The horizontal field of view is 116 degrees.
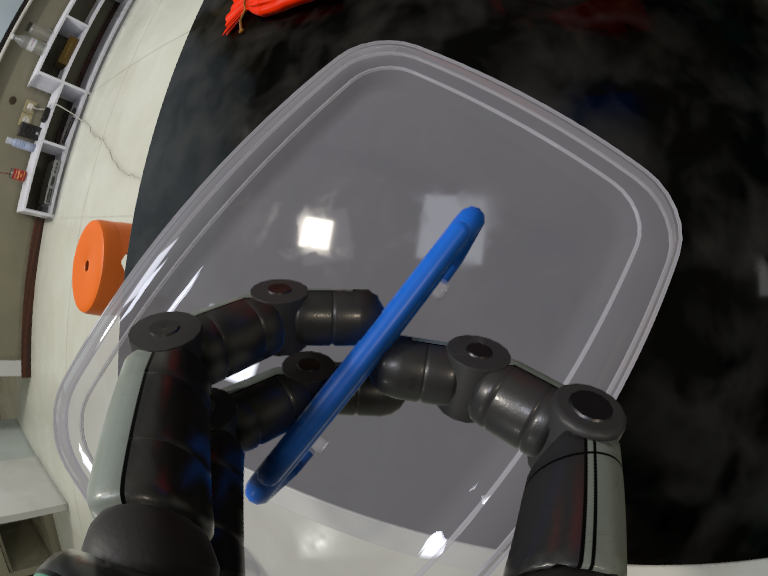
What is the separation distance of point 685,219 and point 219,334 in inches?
8.98

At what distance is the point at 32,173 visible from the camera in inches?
55.03

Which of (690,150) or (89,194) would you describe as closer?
(690,150)

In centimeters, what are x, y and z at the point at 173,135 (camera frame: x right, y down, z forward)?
(-23.7, -17.1, 35.6)

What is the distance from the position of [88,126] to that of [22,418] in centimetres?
223.1

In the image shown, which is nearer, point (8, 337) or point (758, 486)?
point (758, 486)

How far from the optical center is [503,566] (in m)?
0.184

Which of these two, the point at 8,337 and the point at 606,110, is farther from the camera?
the point at 8,337

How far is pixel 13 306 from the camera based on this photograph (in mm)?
1551

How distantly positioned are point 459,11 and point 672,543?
39.1cm

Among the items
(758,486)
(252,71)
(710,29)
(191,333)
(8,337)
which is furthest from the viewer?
(8,337)

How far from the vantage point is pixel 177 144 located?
1.146 feet

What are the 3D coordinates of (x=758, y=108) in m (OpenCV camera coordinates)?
(0.243, -0.117, 0.138)

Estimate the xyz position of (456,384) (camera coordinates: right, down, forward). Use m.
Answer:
(0.019, 0.025, 0.096)

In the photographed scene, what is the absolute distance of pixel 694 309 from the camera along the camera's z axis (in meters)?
0.158

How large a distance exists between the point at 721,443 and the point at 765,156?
6.91 inches

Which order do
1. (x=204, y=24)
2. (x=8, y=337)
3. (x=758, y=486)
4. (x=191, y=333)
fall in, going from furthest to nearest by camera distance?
1. (x=8, y=337)
2. (x=204, y=24)
3. (x=758, y=486)
4. (x=191, y=333)

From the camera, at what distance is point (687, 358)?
0.157m

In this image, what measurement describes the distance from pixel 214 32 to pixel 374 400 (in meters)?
0.474

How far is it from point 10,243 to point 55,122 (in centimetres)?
82.0

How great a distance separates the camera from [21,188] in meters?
1.505

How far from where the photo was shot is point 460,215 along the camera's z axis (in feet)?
0.355

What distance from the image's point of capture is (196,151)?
331mm
